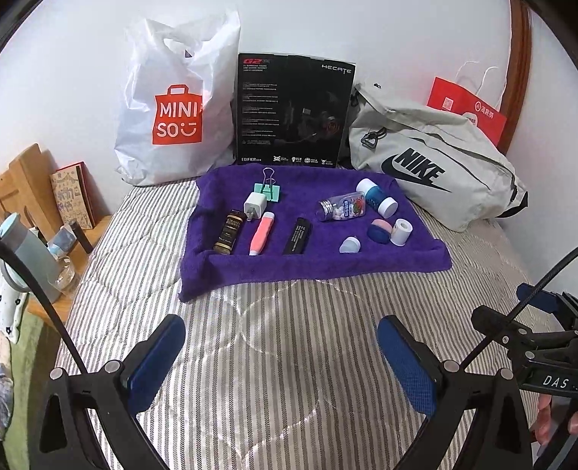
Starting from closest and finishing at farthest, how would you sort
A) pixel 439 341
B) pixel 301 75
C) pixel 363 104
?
pixel 439 341 → pixel 301 75 → pixel 363 104

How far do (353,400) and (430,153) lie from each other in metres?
0.414

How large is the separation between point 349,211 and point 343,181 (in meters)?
0.093

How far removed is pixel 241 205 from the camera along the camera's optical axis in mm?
360

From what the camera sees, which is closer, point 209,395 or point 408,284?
point 209,395

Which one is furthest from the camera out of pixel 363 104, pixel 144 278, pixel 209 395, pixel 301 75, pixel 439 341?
pixel 363 104

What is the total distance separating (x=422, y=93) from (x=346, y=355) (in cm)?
59.4

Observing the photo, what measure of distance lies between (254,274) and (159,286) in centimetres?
12.2

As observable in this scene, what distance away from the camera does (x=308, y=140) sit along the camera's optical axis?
43.5cm

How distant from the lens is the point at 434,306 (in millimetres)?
262

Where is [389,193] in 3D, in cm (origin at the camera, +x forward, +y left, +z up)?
(40.2, -18.7, 7.9)

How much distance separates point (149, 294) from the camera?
240 mm

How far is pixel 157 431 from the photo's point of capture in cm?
13.0

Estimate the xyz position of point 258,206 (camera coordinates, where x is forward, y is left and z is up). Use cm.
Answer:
(32.7, 4.2, 4.1)

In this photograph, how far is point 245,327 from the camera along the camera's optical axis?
22.8 centimetres

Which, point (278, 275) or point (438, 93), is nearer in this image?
point (278, 275)

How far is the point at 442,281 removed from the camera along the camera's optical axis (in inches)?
11.46

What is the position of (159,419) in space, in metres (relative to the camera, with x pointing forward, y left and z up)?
(0.140, 0.121, -0.170)

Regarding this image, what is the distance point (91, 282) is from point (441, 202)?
1.957ft

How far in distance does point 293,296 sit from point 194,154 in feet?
0.957

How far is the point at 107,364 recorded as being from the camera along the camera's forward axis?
56mm

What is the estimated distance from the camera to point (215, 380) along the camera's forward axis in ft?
0.597

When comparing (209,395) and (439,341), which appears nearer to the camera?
(209,395)
